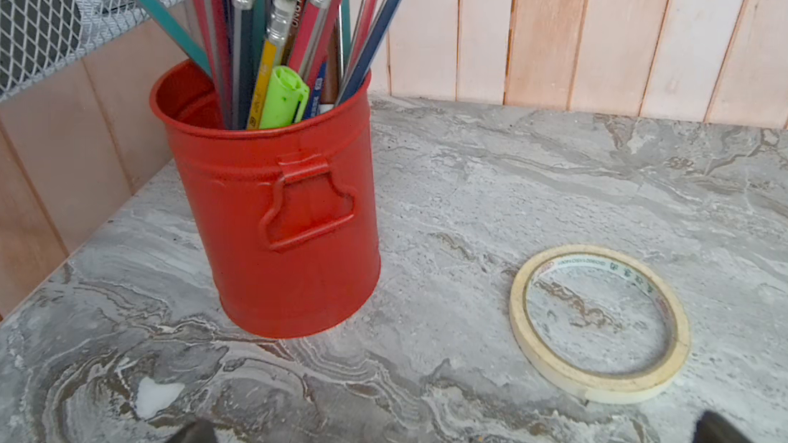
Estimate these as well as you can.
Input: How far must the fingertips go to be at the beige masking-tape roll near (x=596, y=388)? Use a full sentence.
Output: The distance from the fingertips to the beige masking-tape roll near (x=596, y=388) is 5.9 inches.
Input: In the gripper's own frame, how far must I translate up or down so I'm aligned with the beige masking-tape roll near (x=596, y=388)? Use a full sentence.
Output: In the gripper frame, the vertical correction needed to align with the beige masking-tape roll near (x=596, y=388) is 3.8 inches down.
